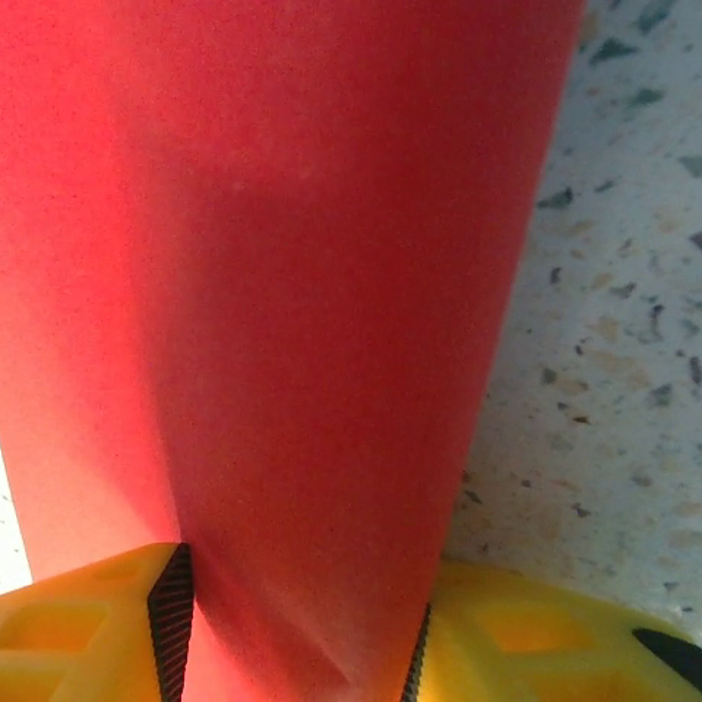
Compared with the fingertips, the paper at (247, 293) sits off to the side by 0.005 m to the left.
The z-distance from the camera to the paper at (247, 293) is 0.069 m.
